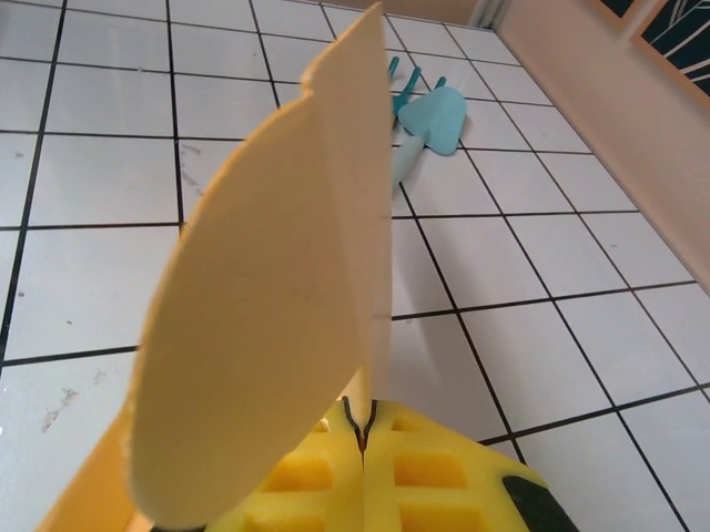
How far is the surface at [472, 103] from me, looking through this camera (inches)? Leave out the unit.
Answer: 21.9
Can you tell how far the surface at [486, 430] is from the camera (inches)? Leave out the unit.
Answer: 11.6
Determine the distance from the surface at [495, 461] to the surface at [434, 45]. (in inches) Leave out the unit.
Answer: 26.3
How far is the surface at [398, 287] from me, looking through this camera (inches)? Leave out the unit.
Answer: 13.7
